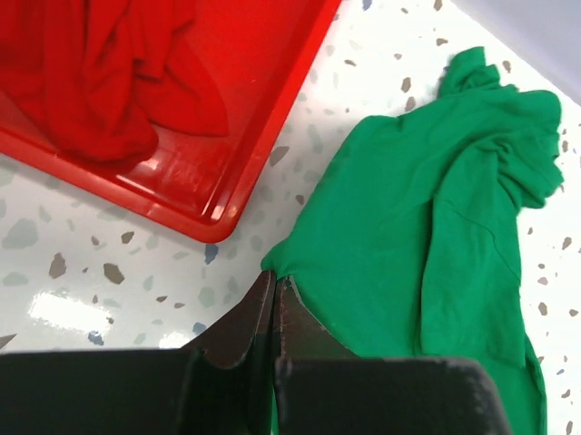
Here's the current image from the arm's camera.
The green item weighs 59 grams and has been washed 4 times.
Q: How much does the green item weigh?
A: 59 grams
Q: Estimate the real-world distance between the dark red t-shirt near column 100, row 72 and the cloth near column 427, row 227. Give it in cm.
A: 34.4 centimeters
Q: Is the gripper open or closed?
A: The gripper is closed.
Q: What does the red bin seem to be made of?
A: Plastic
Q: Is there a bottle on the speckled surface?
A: No, there isn't.
